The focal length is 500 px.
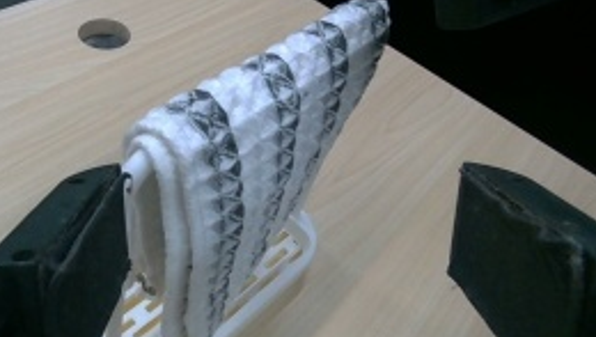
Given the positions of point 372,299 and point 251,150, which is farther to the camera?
point 372,299

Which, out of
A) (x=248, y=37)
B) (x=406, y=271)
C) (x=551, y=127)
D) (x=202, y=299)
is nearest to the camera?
(x=202, y=299)

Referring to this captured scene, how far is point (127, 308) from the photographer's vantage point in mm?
290

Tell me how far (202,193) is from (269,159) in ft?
0.12

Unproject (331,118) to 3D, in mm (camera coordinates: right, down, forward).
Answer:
(14, -22, 222)

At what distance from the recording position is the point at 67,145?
0.37 m

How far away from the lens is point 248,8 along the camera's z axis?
1.826 ft

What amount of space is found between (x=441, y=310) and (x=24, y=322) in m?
0.35

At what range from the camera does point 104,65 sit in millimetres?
436

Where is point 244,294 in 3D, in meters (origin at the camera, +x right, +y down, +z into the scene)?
(-0.035, 0.080, 0.316)

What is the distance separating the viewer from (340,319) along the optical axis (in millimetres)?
340

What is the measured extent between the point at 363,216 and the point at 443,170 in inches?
4.17

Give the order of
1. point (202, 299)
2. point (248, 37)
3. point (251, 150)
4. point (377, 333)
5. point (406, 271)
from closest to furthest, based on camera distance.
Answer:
point (251, 150), point (202, 299), point (377, 333), point (406, 271), point (248, 37)

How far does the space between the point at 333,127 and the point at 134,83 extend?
0.26 m

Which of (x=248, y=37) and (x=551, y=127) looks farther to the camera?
(x=551, y=127)

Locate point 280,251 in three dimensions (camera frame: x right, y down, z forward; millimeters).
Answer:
(-13, 57, 348)

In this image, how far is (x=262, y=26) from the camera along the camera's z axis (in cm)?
53.9

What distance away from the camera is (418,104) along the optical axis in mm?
521

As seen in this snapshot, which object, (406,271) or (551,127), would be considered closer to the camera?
(406,271)

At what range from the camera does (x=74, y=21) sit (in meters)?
0.46

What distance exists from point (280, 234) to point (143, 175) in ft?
0.73

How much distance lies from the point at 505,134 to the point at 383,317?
0.27m

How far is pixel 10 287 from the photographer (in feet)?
0.19
